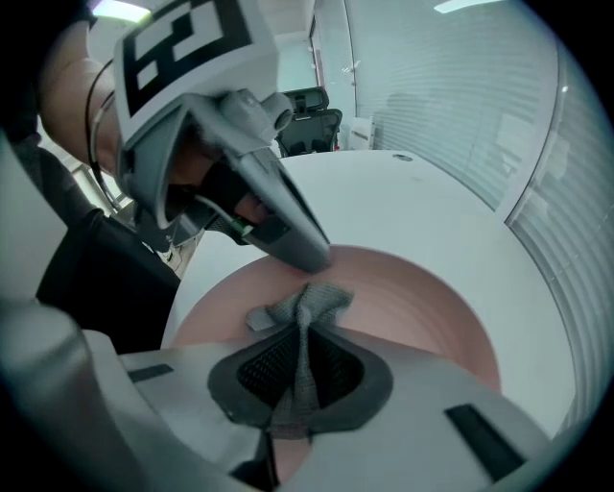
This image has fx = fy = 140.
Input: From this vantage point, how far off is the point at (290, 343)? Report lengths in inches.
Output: 3.6
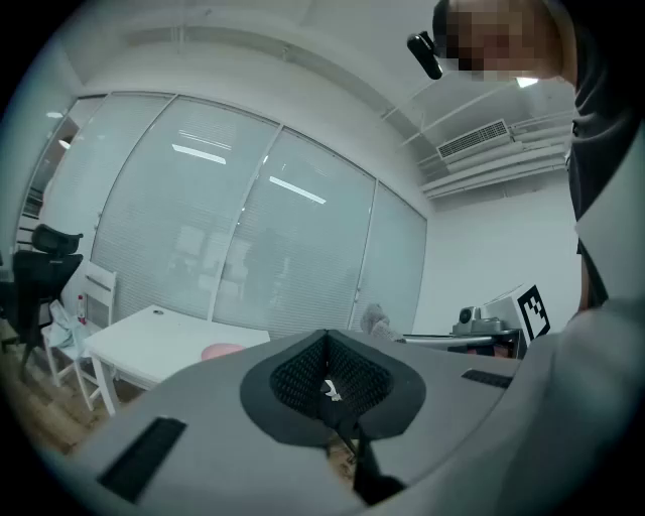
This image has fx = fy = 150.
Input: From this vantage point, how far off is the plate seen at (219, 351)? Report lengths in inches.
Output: 21.1
